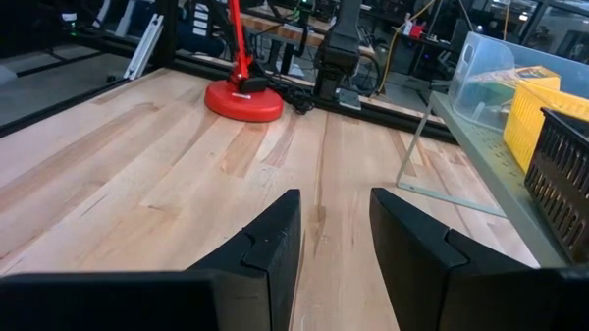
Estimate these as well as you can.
the basket located at x=576, y=178 depth (from camera) ... 16.6 cm
the basket located at x=576, y=178 left/right of gripper ... Right
